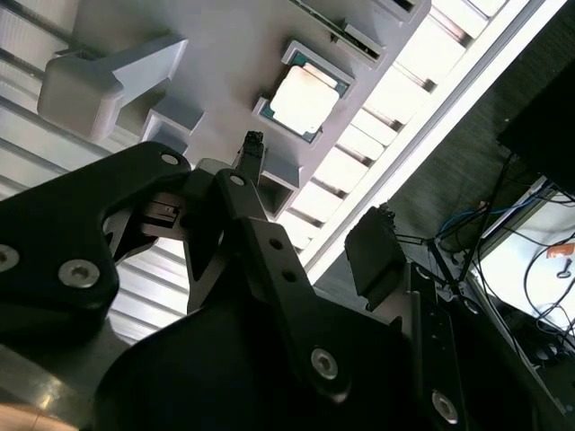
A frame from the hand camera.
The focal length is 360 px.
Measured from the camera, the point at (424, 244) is 1283 mm away.
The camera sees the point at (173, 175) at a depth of 100 mm.
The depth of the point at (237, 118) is 297 mm.
